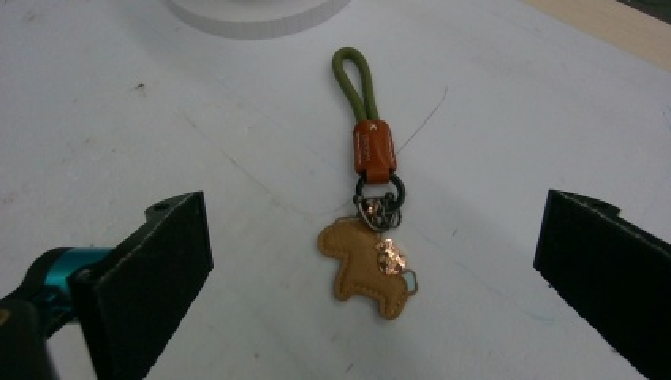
Query: Depth check: is point (x=421, y=83) in front of the horse keychain at (x=369, y=230) from the camera's point of view? Answer yes or no.
Result: No.
Query: How far off is point (x=274, y=186) from whoever took this picture? Tell me briefly.
Result: Its depth is about 0.202 metres.
Query: what depth is point (x=428, y=87) at
Tell me briefly.
Result: It's roughly 0.230 metres from the lens.
Query: Can you measure the horse keychain at (x=369, y=230) to point (x=428, y=87)? Tell me briefly.
Result: Somewhere around 0.110 metres.
Query: Compare the depth of point (x=76, y=132) and point (x=390, y=203). Which is farther? Tell me briefly.
Result: Point (x=76, y=132) is further away.
Query: How far back from the lens is point (x=535, y=144)? Tell me briefly.
Result: I'd estimate 0.210 metres.
Query: Say the depth of point (x=367, y=125). Tell me briefly.
Result: Roughly 0.203 metres from the viewpoint.
Query: How far is point (x=274, y=186) from point (x=367, y=125)? Tell me briefly.
Result: Best guess: 0.065 metres.
